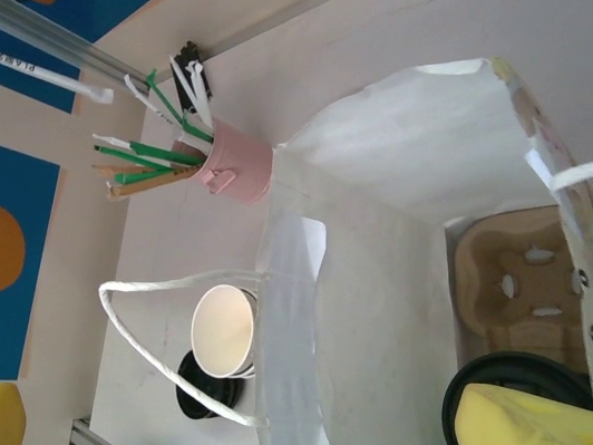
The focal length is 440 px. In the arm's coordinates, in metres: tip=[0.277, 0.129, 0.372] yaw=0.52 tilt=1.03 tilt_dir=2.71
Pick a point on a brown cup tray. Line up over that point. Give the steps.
Brown cup tray: pixel (515, 276)
Going straight down, the gripper lands at: (561, 393)
Offset right in the image: about -0.015 m
Offset up in the image: about 0.095 m
Image right, in the arm's axes = (cos(yaw), sin(yaw)) = (cos(0.52), sin(0.52)) = (0.868, 0.497)
Image up, in the arm's axes = (-sin(yaw), cos(yaw)) = (-0.497, 0.868)
Move = offset right * image right + offset up * image up = -0.015 * (0.868, 0.497) + 0.095 * (-0.497, 0.868) = (-0.060, 0.075) m
Target = tip + move = (0.277, 0.129) + (-0.060, 0.075) = (0.217, 0.204) m
Length of the move = sqrt((-0.060)^2 + 0.075^2) = 0.096 m
Lined up to begin with (within 0.02 m)? 0.096 >= 0.02, so no
